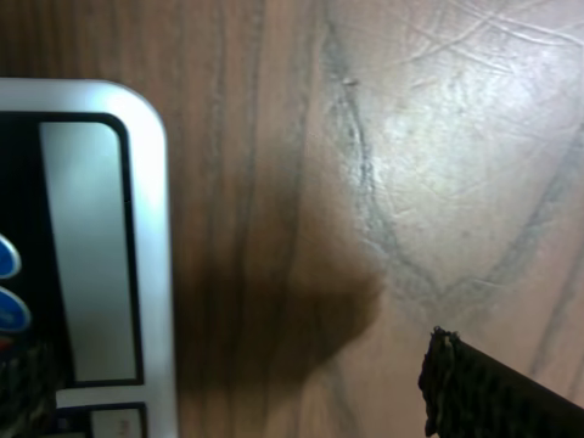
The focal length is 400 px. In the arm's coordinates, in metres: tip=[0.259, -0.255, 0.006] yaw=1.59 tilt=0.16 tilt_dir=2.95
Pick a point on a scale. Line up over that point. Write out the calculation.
Scale: pixel (95, 243)
Where the gripper would land: (238, 319)
Gap right in the image ~ -0.031 m
Gap up in the image ~ 0.030 m
Image right, in the arm's axes = (cos(yaw), sin(yaw)) = (cos(1.59), sin(1.59)) = (-0.019, 1.000)
Image up, in the arm's axes = (-sin(yaw), cos(yaw)) = (-1.000, -0.019)
Move = gap right * image right + gap up * image up = -0.031 * (-0.019, 1.000) + 0.030 * (-1.000, -0.019) = (-0.029, -0.032) m
New position = tip + move = (0.259, -0.255) + (-0.029, -0.032) = (0.230, -0.287) m
Length of the move = sqrt((-0.029)**2 + (-0.032)**2) = 0.043 m
Lined up before moving (within 0.02 m)? 0.043 >= 0.02, so no
